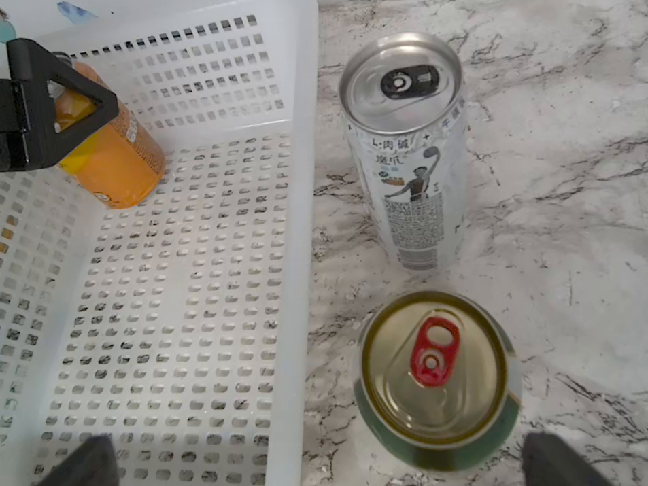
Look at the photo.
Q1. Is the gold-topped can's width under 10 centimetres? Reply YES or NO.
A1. YES.

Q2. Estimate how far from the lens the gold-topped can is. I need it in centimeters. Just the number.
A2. 17

